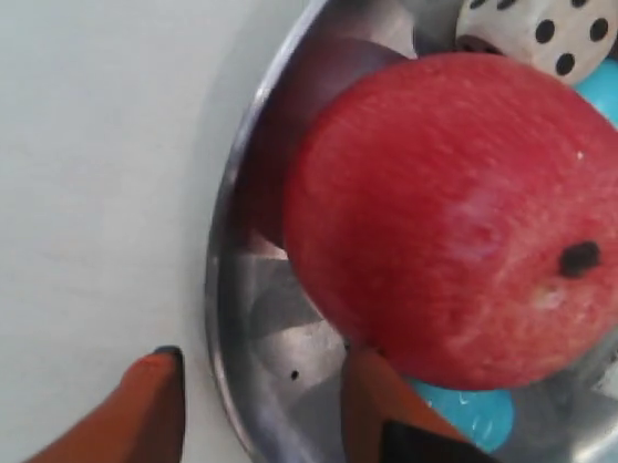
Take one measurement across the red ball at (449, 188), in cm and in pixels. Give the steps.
Actual span: about 7.3 cm
Edge pixels: (449, 53), (449, 388)
Span in pixels = 388 - 53 = 335 px
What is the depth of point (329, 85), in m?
0.146
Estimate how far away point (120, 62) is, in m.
0.138
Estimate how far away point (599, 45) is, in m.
0.139
